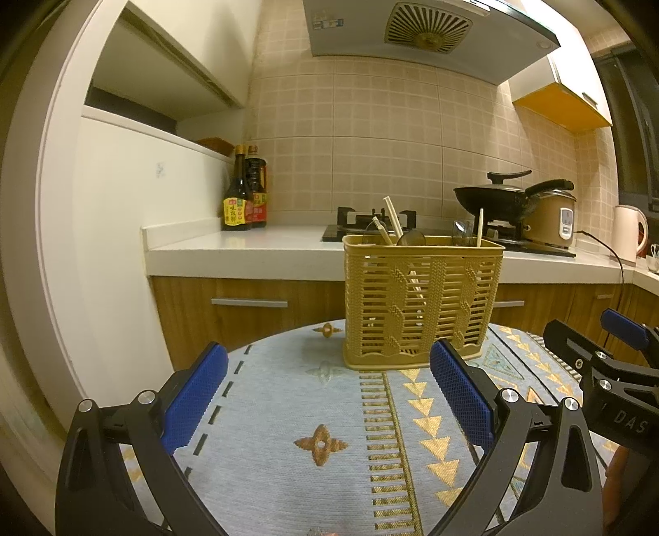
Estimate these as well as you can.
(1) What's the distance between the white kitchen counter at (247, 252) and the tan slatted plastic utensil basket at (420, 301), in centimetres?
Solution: 27.9
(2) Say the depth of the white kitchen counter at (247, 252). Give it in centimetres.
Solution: 39.9
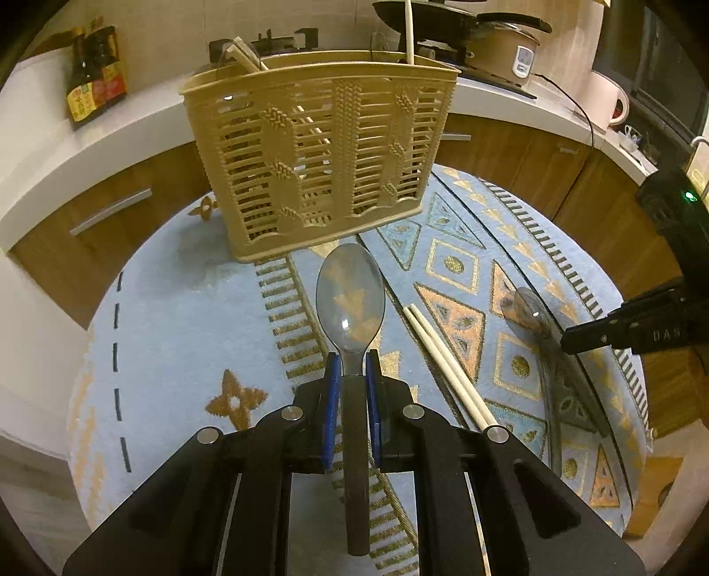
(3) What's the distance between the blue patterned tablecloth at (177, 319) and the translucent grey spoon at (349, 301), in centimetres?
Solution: 14.8
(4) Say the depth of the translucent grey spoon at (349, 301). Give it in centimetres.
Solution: 12.9
